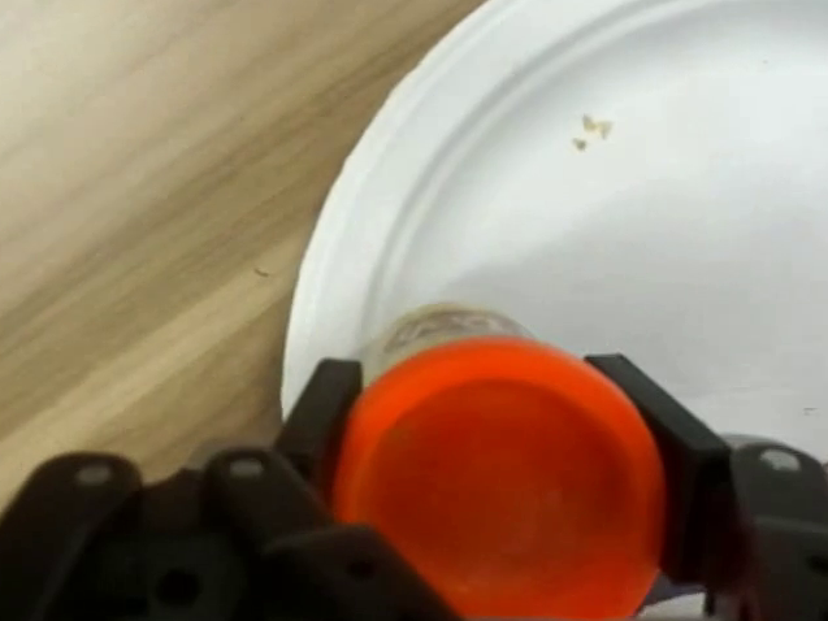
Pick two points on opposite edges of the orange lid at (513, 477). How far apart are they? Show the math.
Actual span: about 5.0 cm
Edge pixels: (336, 474), (666, 481)
Span in the image = sqrt((666 - 336)^2 + (481 - 474)^2) = 330 px
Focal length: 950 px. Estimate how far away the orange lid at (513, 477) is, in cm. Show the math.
Depth = focal length * actual span / span in the image = 950 * 5.0 / 330 = 14.4 cm
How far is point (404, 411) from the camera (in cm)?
14.8
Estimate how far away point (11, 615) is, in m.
0.094
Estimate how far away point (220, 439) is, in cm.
24.1
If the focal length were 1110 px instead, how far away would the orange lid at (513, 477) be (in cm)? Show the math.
Depth = focal length * actual span / span in the image = 1110 * 5.0 / 330 = 16.8 cm
